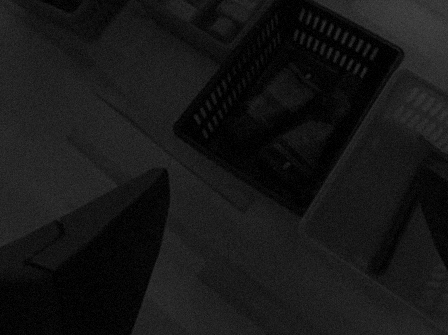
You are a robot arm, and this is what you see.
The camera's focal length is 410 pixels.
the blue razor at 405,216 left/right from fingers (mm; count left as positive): -97
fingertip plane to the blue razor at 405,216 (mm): 174
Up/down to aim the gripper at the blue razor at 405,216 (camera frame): down
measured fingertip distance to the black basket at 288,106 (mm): 226
